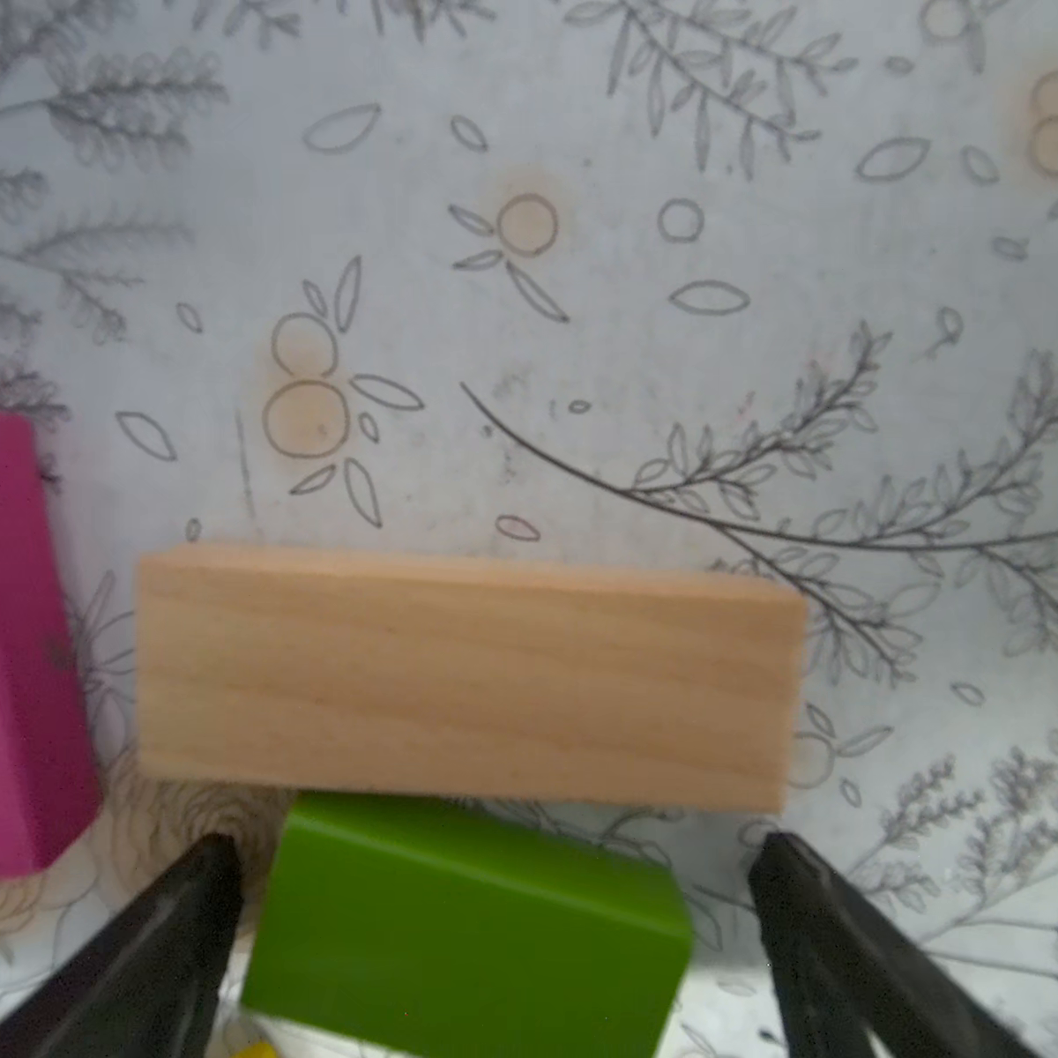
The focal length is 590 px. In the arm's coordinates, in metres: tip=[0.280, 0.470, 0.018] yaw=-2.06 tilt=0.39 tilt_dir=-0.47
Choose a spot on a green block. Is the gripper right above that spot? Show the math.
Green block: at (466, 925)
Spot straight below the gripper: (502, 867)
Error right in the image ≈ -0.005 m
Error up in the image ≈ 0.001 m
Image right, in the arm's axes = (cos(yaw), sin(yaw)) = (cos(-2.06), sin(-2.06)) = (-0.470, -0.883)
Image up, in the arm's axes = (-sin(yaw), cos(yaw)) = (0.883, -0.470)
Move = error right · image right + error up · image up = -0.005 · (-0.470, -0.883) + 0.001 · (0.883, -0.470) = (0.003, 0.004) m
Target = tip + move = (0.280, 0.470) + (0.003, 0.004) = (0.283, 0.474) m
Distance to move = √(0.003² + 0.004²) = 0.005 m
Lined up (within 0.02 m)? 0.005 < 0.02, so yes
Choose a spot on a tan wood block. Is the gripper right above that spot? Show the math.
Tan wood block: at (466, 677)
Spot straight below the gripper: (502, 867)
Error right in the image ≈ -0.005 m
Error up in the image ≈ 0.033 m
Image right, in the arm's axes = (cos(yaw), sin(yaw)) = (cos(-2.06), sin(-2.06)) = (-0.470, -0.883)
Image up, in the arm's axes = (-sin(yaw), cos(yaw)) = (0.883, -0.470)
Move = error right · image right + error up · image up = -0.005 · (-0.470, -0.883) + 0.033 · (0.883, -0.470) = (0.031, -0.011) m
Target = tip + move = (0.280, 0.470) + (0.031, -0.011) = (0.311, 0.459) m
Distance to move = √(0.031² + (-0.011)²) = 0.033 m
Lined up (within 0.02 m)? 0.033 ≥ 0.02, so no
